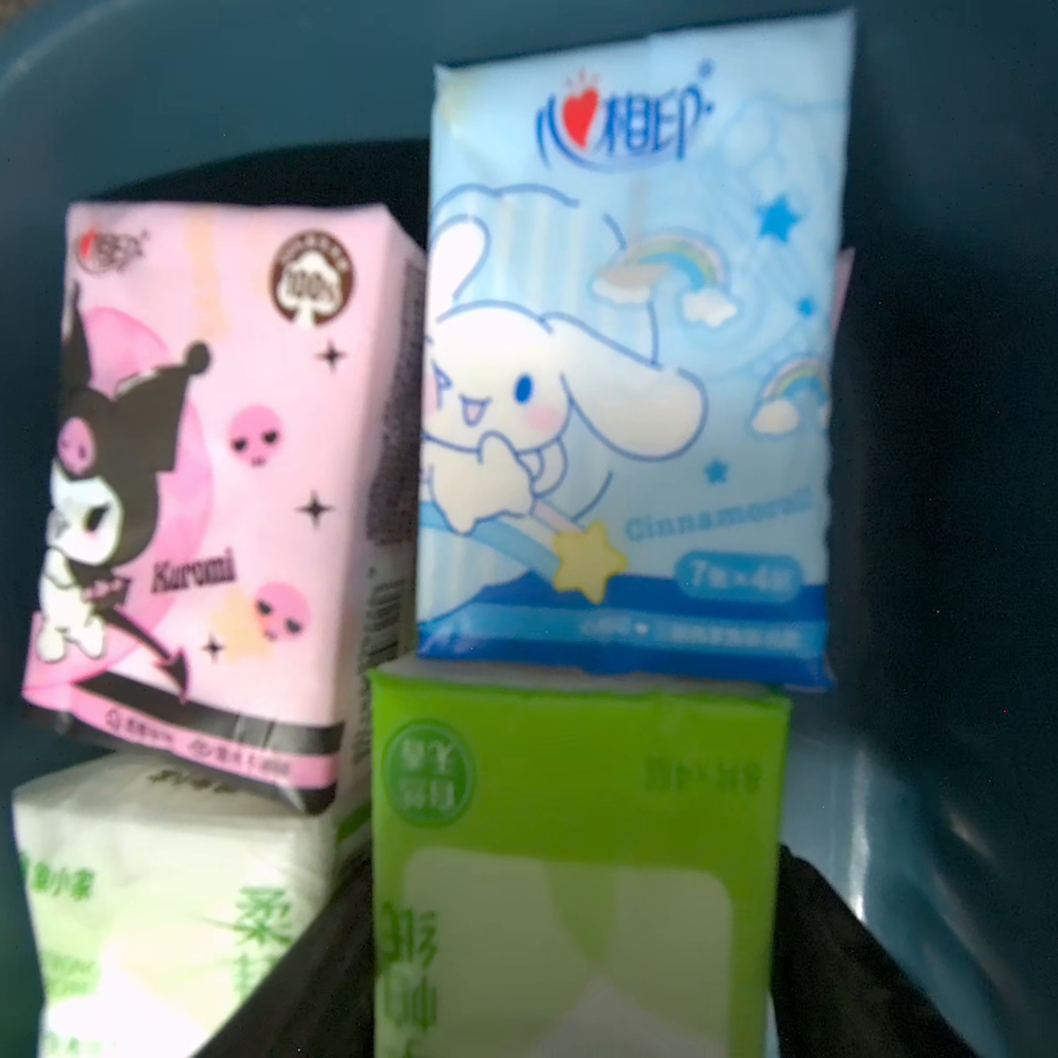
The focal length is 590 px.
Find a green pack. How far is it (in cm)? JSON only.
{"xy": [577, 806], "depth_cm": 7.1}
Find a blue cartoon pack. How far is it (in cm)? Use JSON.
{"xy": [641, 170], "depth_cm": 7.2}
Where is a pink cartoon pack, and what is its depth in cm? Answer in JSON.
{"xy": [229, 526], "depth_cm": 7.8}
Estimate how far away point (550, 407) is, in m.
0.073
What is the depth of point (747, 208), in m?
0.069
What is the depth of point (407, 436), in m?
0.082
